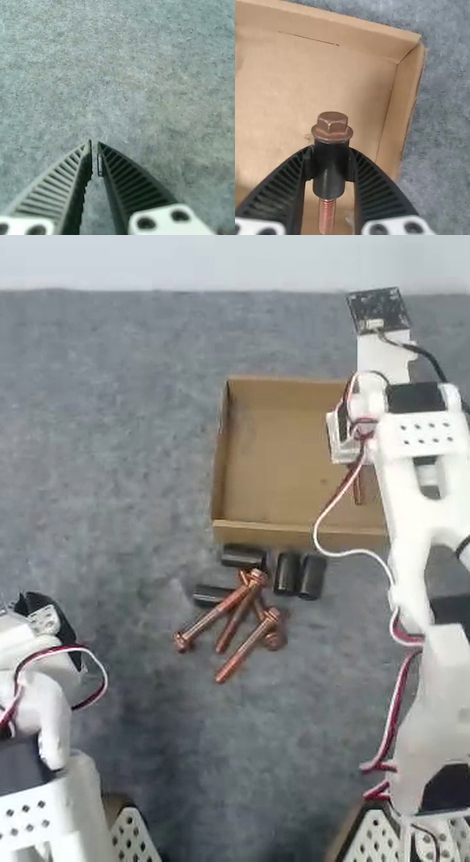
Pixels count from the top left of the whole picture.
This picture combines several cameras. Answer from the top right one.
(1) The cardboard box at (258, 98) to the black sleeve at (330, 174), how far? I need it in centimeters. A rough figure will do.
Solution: Roughly 11 cm.
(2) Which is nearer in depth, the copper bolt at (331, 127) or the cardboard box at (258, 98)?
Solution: The copper bolt.
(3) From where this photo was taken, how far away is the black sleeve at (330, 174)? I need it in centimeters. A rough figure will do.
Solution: Roughly 11 cm.
